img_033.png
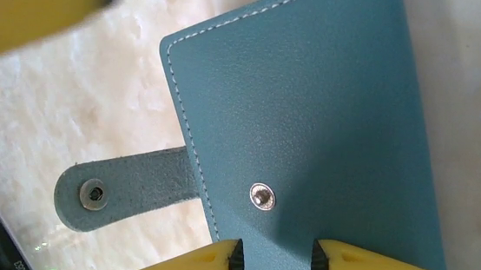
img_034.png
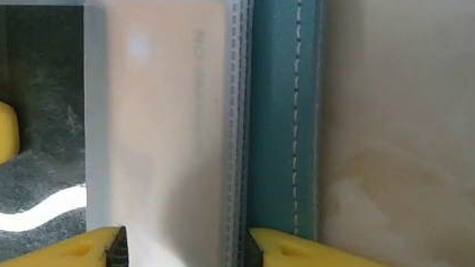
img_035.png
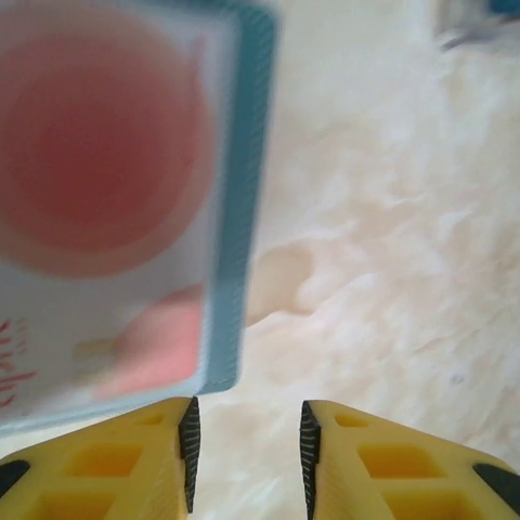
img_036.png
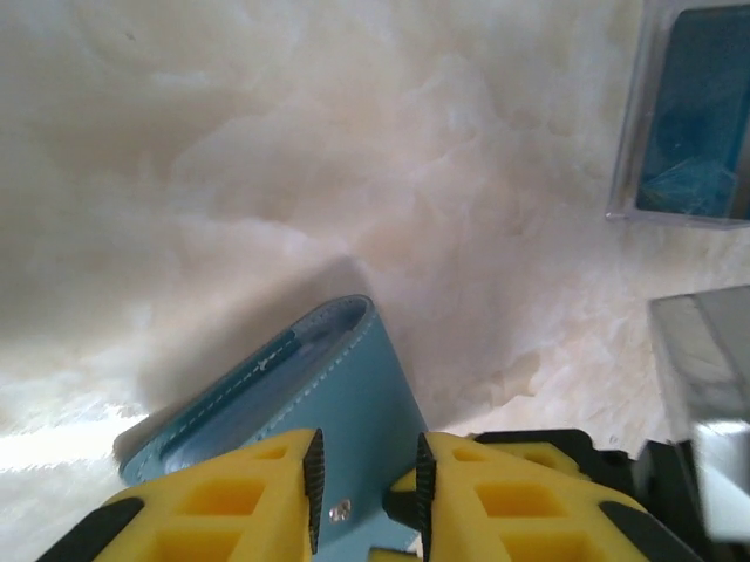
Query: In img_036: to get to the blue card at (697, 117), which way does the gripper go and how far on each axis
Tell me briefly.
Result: 154 mm to the right, 49 mm up and 160 mm forward in the gripper frame.
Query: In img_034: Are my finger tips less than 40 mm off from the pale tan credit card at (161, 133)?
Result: yes
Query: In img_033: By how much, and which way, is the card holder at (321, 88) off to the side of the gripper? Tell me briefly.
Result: Should be 10 mm to the right.
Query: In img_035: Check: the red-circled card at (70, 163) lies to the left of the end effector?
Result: yes
